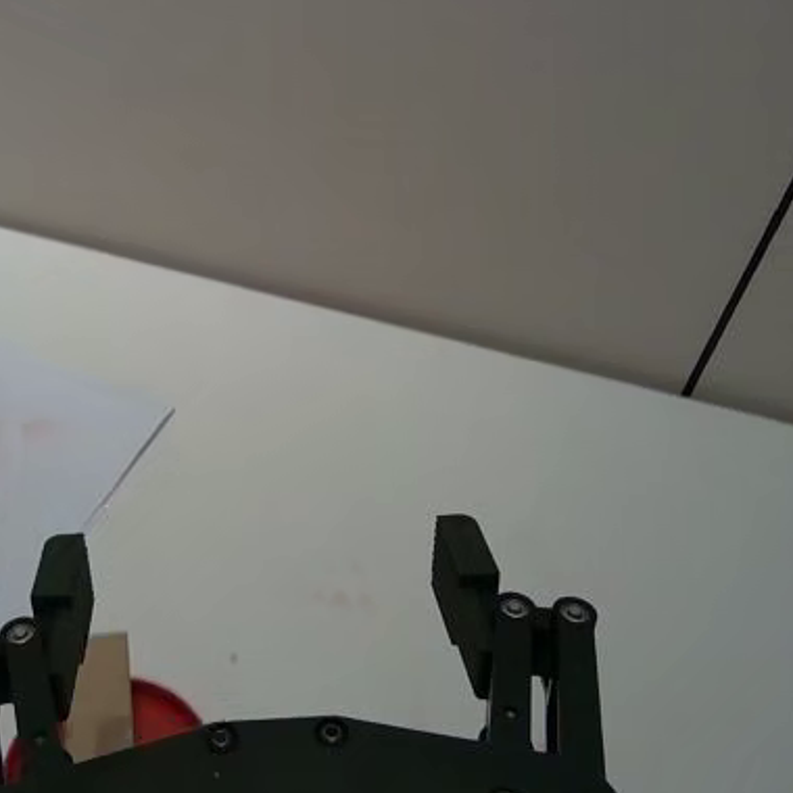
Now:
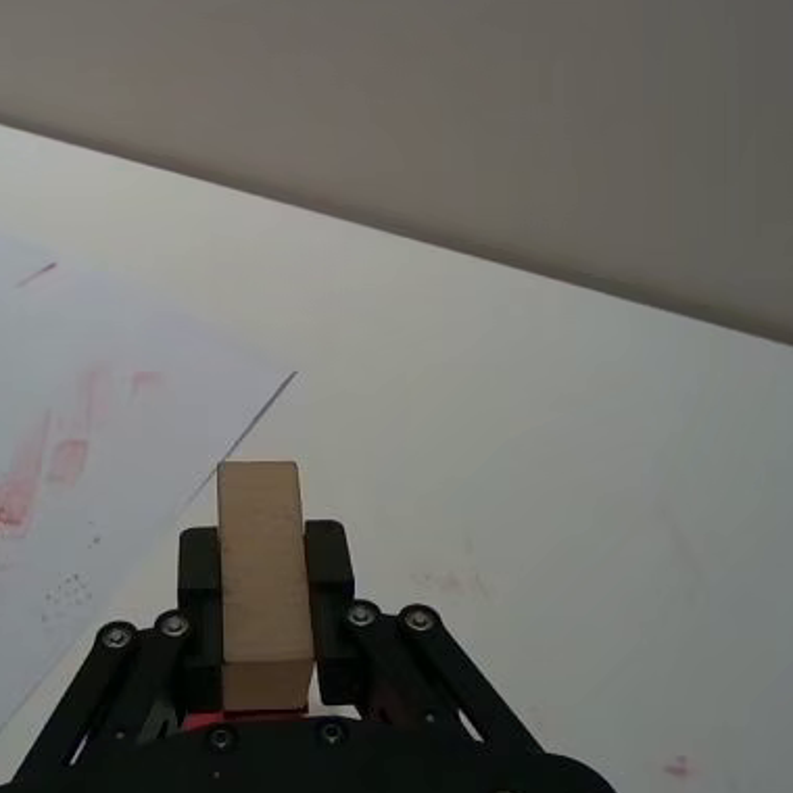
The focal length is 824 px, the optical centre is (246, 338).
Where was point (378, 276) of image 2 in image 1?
[243, 325]
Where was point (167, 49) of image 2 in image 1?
[41, 131]
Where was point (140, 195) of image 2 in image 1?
[21, 264]
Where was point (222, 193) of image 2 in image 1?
[98, 259]
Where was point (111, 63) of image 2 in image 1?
out of view
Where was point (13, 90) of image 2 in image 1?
out of view
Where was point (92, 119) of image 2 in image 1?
out of view
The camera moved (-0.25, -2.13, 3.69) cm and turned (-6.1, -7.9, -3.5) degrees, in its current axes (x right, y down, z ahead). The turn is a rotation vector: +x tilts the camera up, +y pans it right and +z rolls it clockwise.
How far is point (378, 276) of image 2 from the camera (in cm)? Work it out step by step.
Same point in image 1: (243, 325)
Lens distortion: small
Without the rotation = (243, 325) rotated by (6.1, 7.9, 3.5) degrees = (361, 240)
Shift in y = 240 - 276 = -36 px
Pixels from centre = 240 - 338 = -98 px
Depth = (focal length × move down - pixels from centre × move ahead) / shift = (824 × (-2.13) - (-98) × 3.69) / (-36) = (-1755.12 - (-361.62)) / (-36) = -1393.5 / (-36) = 38.7 cm
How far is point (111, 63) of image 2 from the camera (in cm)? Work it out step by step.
Same point in image 1: out of view, so can't triangulate
Depth ≈ 43.2 cm
